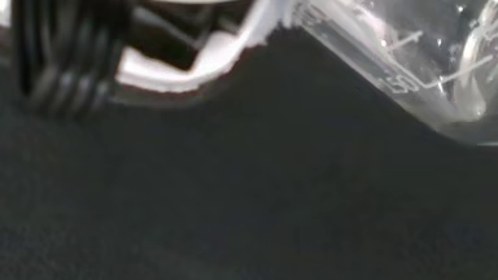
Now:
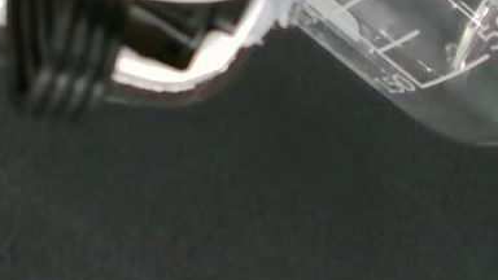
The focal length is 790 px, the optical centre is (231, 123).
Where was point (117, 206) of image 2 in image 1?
out of view
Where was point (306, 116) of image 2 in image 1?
[367, 191]
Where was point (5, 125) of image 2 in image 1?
[49, 197]
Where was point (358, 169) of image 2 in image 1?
[432, 253]
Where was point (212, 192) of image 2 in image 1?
[262, 274]
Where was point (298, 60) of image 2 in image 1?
[356, 131]
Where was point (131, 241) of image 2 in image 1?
out of view
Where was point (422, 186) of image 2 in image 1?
out of view
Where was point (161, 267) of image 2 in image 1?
out of view
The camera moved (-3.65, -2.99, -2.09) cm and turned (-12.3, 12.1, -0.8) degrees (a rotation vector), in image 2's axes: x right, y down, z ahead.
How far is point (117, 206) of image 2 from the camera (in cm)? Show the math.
Same point in image 1: out of view, so can't triangulate
Depth ≈ 26.2 cm
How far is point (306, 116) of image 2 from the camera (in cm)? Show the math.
Same point in image 1: (367, 191)
Lens distortion: small
With the camera's turn undone = (367, 191) rotated by (12.3, -12.1, 0.8) degrees = (199, 21)
Parallax in x = 199 − 306 = -107 px
Pixels from centre = 199 − 231 = -32 px
Depth = (focal length × move right − pixels from centre × move ahead) ÷ parallax = (790 × (-3.65) − (-32) × (-2.09)) ÷ (-107) = (-2883.5 − 66.88) ÷ (-107) = -2950.38 ÷ (-107) = 27.6 cm
